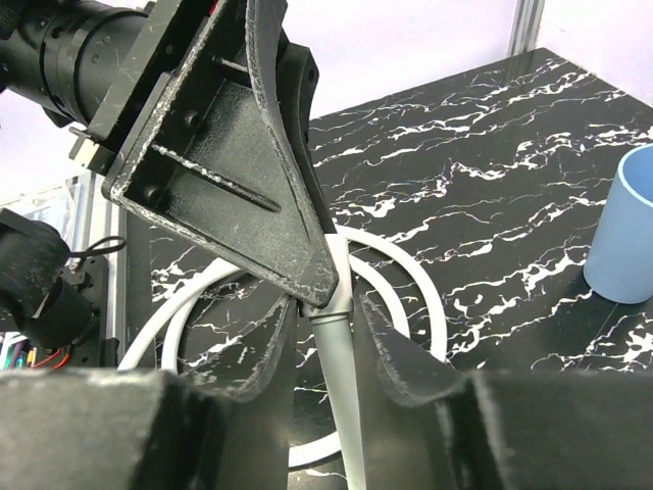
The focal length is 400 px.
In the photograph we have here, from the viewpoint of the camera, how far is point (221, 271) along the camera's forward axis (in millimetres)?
443

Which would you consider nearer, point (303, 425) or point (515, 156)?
point (303, 425)

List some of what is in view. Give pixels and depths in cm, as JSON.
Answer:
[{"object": "grey-white hose", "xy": [340, 388], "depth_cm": 14.0}]

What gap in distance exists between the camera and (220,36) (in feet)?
0.467

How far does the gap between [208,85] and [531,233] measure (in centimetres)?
39.7

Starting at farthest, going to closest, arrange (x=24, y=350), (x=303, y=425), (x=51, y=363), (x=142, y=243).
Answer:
(x=142, y=243)
(x=24, y=350)
(x=51, y=363)
(x=303, y=425)

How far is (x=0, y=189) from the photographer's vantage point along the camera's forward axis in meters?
0.608

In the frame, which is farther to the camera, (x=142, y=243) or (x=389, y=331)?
(x=142, y=243)

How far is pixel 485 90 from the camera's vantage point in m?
0.631

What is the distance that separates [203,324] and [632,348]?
1.330 ft

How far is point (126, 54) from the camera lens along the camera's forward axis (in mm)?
157

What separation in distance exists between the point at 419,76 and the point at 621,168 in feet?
1.476

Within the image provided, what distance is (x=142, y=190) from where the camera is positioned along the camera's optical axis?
0.139 meters

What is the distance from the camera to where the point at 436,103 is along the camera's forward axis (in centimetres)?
62.5

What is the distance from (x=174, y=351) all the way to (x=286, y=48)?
32.1cm

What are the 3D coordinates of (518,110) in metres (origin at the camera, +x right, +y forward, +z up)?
(0.277, 0.584, 0.204)

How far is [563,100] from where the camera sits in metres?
0.585

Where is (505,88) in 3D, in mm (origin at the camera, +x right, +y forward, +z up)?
(277, 627, 255)
